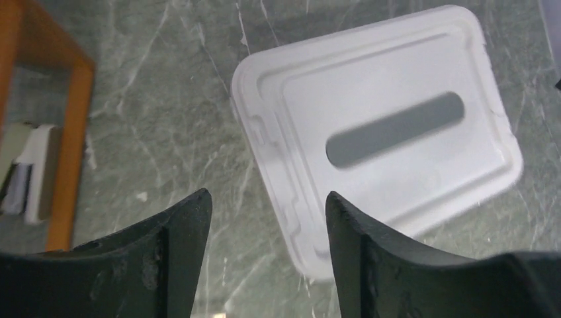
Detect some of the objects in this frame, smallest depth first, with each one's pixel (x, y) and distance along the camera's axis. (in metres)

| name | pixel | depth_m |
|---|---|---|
| orange wooden box | [29, 35] | 0.245 |
| white plastic tray | [289, 101] | 0.252 |

